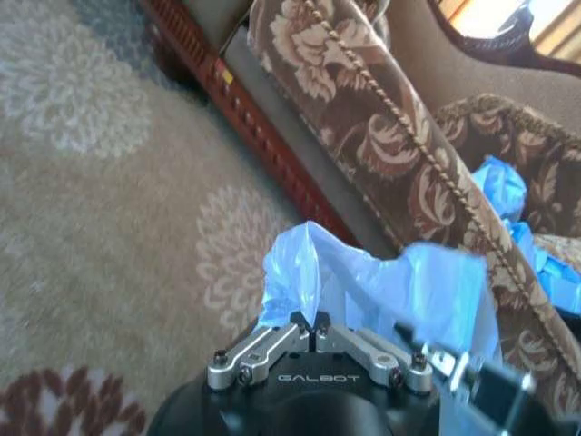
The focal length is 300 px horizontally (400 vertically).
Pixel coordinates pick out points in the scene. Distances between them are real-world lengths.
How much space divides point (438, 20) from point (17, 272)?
164.9 cm

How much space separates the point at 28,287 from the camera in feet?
1.340

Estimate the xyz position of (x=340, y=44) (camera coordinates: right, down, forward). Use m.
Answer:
(0.103, -0.296, 0.662)

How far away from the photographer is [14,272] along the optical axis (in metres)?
0.405

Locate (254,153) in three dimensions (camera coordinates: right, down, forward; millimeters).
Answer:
(-117, -147, 859)

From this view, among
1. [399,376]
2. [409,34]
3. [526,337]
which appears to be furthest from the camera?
[409,34]

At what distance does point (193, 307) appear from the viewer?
1.914 feet

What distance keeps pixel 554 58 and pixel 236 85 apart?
5.114ft

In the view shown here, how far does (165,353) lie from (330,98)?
0.525 meters

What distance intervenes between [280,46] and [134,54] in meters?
0.435

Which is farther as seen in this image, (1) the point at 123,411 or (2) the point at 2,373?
(1) the point at 123,411

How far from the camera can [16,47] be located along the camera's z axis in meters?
0.560

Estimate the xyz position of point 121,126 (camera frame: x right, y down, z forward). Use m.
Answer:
(-0.390, -0.158, 0.658)

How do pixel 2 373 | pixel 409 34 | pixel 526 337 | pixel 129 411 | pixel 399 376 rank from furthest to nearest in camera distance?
1. pixel 409 34
2. pixel 526 337
3. pixel 129 411
4. pixel 2 373
5. pixel 399 376

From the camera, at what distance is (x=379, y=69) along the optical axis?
2.235 feet

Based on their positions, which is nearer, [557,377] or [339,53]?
[339,53]

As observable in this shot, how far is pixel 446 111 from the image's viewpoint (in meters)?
1.248

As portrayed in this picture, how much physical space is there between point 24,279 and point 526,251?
4.081ft

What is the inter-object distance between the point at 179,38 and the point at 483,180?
1.052 m

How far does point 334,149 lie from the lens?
72.5cm

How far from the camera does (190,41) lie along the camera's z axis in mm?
785

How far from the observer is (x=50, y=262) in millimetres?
441
